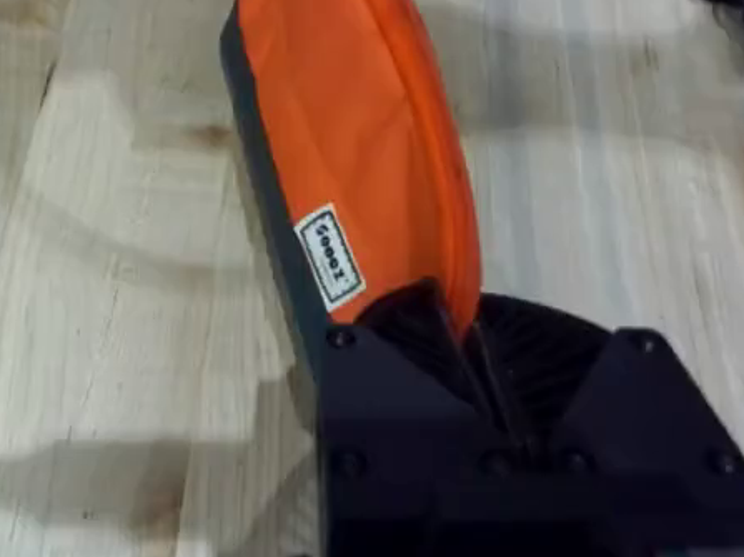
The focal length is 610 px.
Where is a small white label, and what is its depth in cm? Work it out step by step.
Pixel: (322, 236)
Opposite edges: (312, 213), (348, 300)
Size in pixels = √((348 − 312)² + (300 − 213)²) = 94 px
Physical size ≈ 3.4 cm
Depth = focal length × physical size ÷ size in pixels = 610 × 3.4 ÷ 94 = 22.1 cm
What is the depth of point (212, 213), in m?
0.29
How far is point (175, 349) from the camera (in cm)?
26.1
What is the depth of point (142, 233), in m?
0.28
